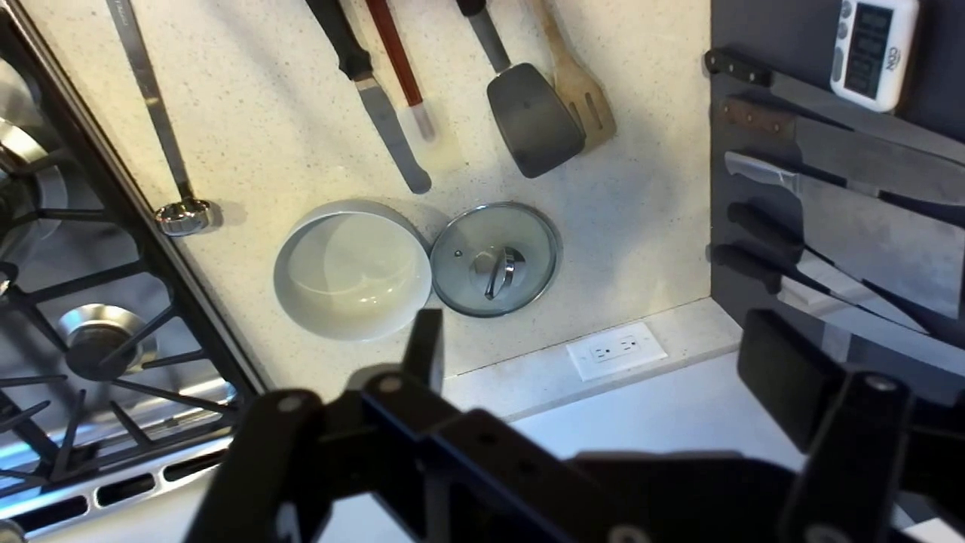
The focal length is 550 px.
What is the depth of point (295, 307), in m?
0.665
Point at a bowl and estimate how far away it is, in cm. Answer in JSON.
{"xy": [353, 272], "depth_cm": 67.5}
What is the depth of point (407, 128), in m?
0.606
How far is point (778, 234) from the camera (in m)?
0.621
